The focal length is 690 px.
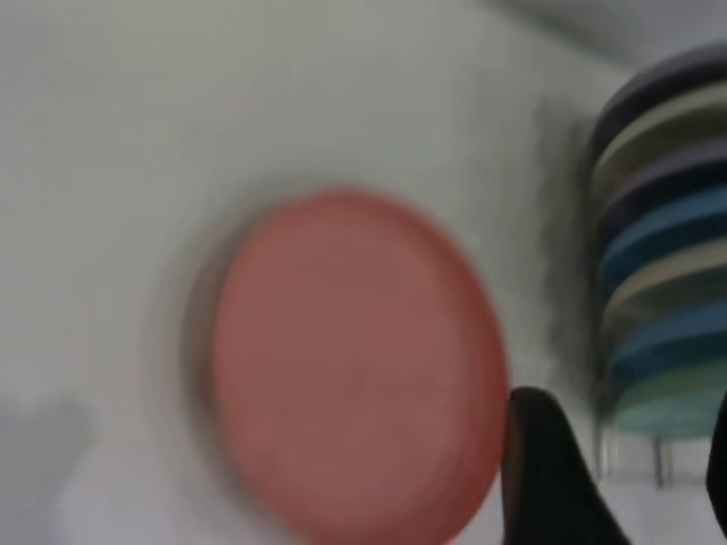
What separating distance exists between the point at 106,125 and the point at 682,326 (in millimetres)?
340

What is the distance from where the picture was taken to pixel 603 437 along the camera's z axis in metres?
0.52

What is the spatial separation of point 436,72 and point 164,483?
13.91 inches

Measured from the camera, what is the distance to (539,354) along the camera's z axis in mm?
519

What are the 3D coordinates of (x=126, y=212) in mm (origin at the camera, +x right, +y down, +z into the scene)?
(-119, -33, 340)

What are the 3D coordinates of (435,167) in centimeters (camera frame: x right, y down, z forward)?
(4.6, -8.1, 49.9)

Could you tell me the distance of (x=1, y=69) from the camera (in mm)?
321

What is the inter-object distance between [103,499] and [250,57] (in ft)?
0.83

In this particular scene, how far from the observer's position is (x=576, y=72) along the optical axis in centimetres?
63.7

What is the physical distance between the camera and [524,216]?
545 millimetres

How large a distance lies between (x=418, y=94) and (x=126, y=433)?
31.5 cm

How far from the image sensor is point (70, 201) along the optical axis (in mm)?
325

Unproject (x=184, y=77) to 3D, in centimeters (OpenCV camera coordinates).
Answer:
(-10.1, -11.0, 37.9)

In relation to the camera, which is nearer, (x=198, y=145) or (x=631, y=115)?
(x=198, y=145)

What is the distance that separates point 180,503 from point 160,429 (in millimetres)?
35

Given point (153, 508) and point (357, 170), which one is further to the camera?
point (357, 170)

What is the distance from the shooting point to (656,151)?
1.637ft

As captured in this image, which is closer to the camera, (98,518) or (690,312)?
(98,518)

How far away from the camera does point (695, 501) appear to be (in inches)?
22.69

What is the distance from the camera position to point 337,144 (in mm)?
441

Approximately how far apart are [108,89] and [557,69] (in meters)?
0.41
